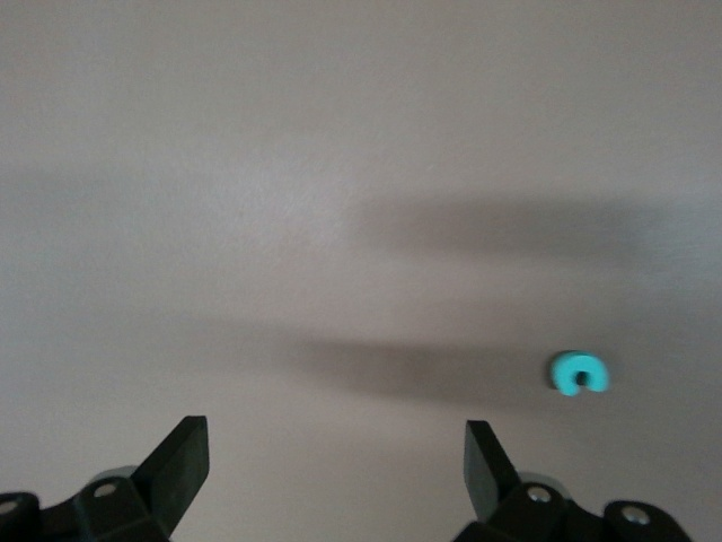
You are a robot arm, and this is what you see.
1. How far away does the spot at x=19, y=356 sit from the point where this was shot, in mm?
Somewhere near 269 millimeters.
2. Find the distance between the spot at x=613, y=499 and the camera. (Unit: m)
Looks like 0.240 meters.
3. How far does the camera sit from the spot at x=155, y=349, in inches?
The camera is 10.1 inches from the spot at x=155, y=349.
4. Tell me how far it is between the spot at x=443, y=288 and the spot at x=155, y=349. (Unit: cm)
Best guess: 17.2 centimeters.
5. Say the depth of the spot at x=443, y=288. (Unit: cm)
23.2 centimeters.
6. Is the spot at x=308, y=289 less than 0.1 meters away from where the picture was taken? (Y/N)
N
